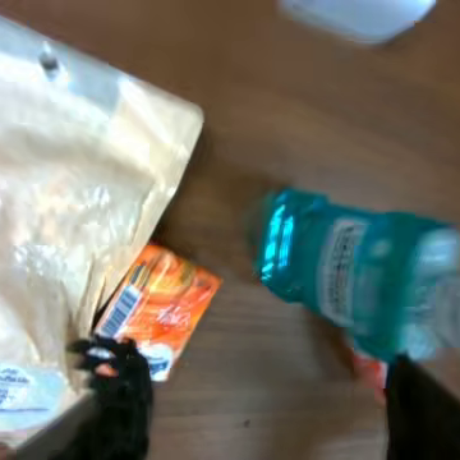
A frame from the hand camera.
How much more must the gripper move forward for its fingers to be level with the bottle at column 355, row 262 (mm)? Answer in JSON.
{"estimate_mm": 103}
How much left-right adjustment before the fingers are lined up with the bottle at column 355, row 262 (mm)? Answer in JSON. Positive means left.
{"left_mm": -40}
